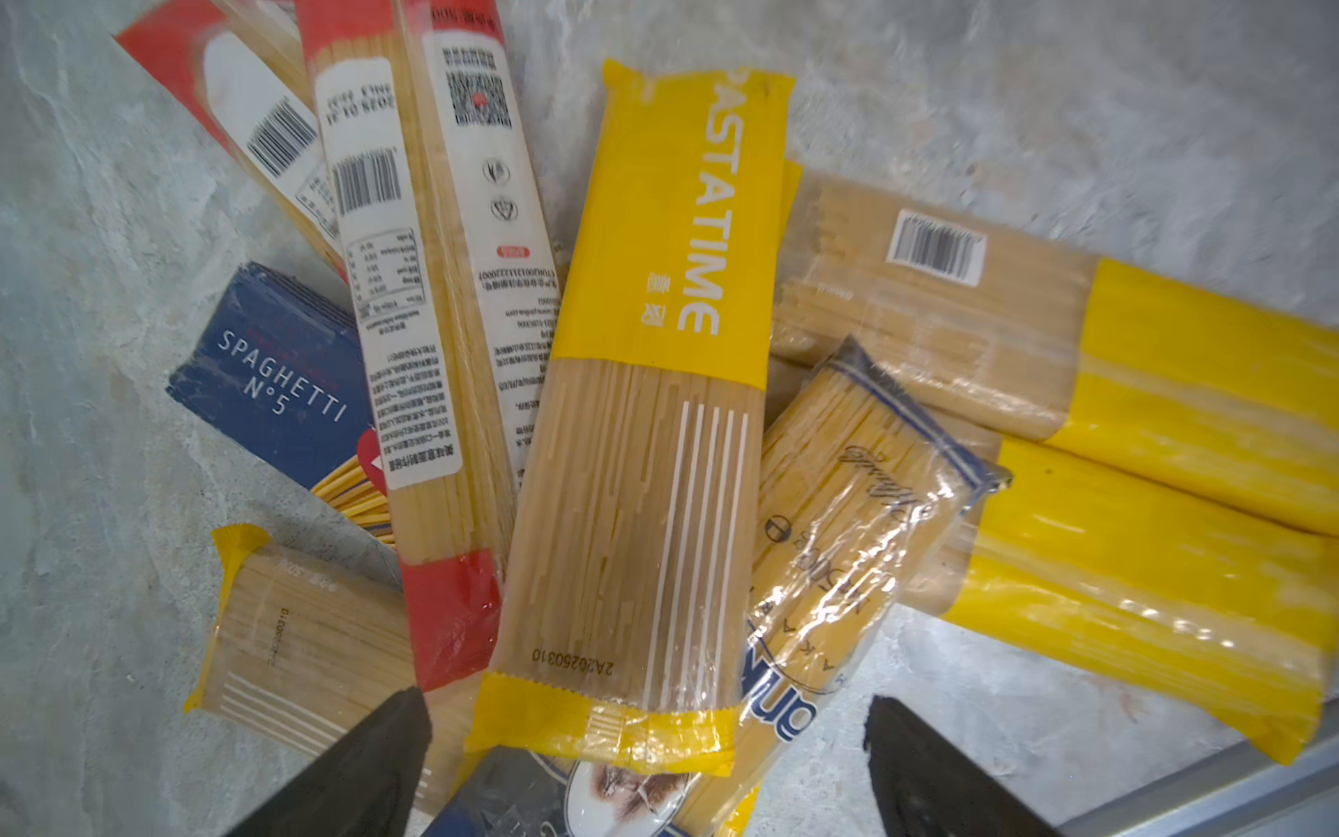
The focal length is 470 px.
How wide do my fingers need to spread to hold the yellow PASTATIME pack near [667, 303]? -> 8.2 centimeters
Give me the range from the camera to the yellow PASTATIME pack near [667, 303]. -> 17.8 centimeters
